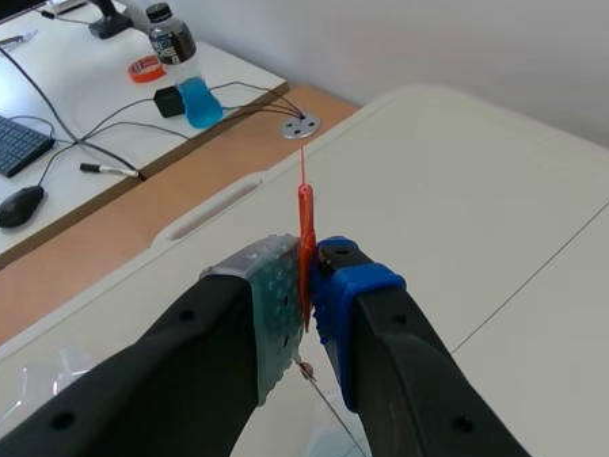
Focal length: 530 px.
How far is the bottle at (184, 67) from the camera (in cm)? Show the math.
True size ≈ 22.3 cm
Opposite edges: (154, 4), (212, 124)
Size in the image = √((212 - 154)² + (124 - 4)²) = 133 px
Depth = focal length · true size / size in the image = 530 · 22.3 / 133 = 88.9 cm
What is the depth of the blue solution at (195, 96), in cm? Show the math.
True size ≈ 9.1 cm
Opposite edges: (187, 80), (210, 126)
Size in the image = √((210 - 187)² + (126 - 80)²) = 51 px
Depth = focal length · true size / size in the image = 530 · 9.1 / 51 = 94.6 cm
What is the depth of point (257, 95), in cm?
104.3
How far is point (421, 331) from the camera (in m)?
0.089
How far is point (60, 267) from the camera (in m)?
0.817
